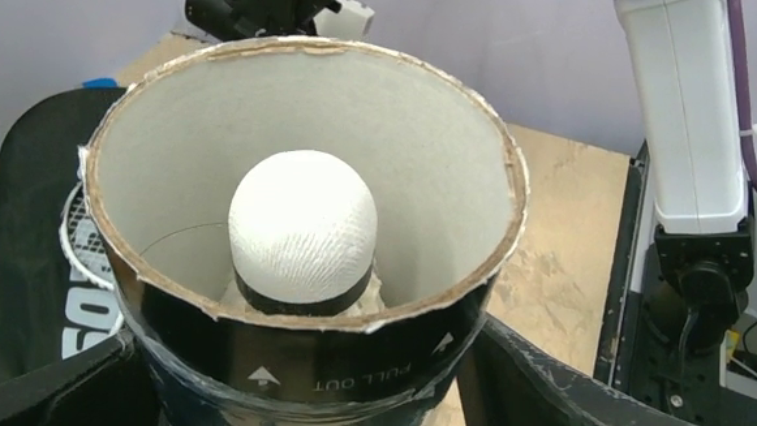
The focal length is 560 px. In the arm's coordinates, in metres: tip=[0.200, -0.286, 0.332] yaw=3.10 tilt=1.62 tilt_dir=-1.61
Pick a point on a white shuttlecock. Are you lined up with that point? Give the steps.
White shuttlecock: at (304, 218)
Going straight down, the gripper lands at: (326, 323)
Gap right in the picture ≈ -0.001 m
Gap up in the picture ≈ -0.017 m (measured parallel to the ground, though from here the point appears above the landing spot)
Picture right, in the arm's axes = (cos(yaw), sin(yaw)) = (cos(3.10), sin(3.10)) = (-0.999, 0.042)
Picture up, in the arm's axes = (-sin(yaw), cos(yaw)) = (-0.042, -0.999)
Move = gap right × picture right + gap up × picture up = -0.001 × (-0.999, 0.042) + (-0.017) × (-0.042, -0.999) = (0.002, 0.017) m
Target = tip + move = (0.200, -0.286) + (0.002, 0.017) = (0.202, -0.269) m
Distance to move = √(0.002² + 0.017²) = 0.017 m
Lined up (within 0.02 m)? 0.017 < 0.02, so yes
